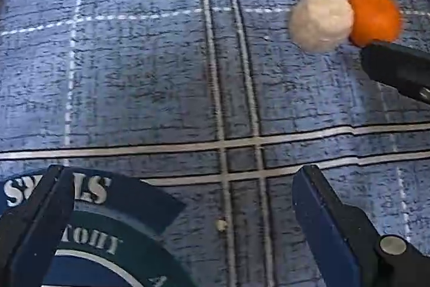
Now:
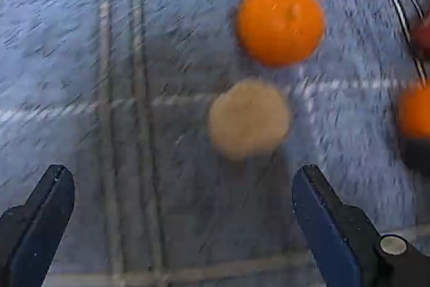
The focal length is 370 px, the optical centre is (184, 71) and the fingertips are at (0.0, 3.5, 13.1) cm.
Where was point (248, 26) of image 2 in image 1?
out of view
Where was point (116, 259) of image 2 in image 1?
[219, 128]
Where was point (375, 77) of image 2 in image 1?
[407, 8]
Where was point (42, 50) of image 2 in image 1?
out of view
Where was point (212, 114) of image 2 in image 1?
[291, 20]
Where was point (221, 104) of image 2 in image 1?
[297, 13]
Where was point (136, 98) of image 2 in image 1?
[231, 7]
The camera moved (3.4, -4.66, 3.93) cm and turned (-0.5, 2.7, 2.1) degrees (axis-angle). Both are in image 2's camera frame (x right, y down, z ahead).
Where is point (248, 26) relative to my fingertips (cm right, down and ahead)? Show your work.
Same point in image 1: out of view, so can't triangulate
Estimated depth ~ 14.3 cm
Right of the camera = (x - centre x) * depth / focal length = (248 - 184) * 14.3 / 370 = 2.5 cm
Down from the camera = (y - centre y) * depth / focal length = (26 - 71) * 14.3 / 370 = -1.7 cm
Offset = (right, down, depth) - fingertips = (2.5, -1.7, 14.3) - (0.0, 3.5, 13.1) = (2.5, -5.2, 1.2) cm
Is that point where the fingertips would close? no
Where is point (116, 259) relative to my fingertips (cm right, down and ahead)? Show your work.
Same point in image 1: (219, 128)
Lens distortion: too large to triangulate
Estimated depth ~ 12.2 cm
Right of the camera ~ -2.5 cm
Down from the camera ~ 6.9 cm
Offset = (right, down, depth) - fingertips = (-2.5, 6.9, 12.2) - (0.0, 3.5, 13.1) = (-2.5, 3.4, -0.9) cm
Is that point where the fingertips would close? no
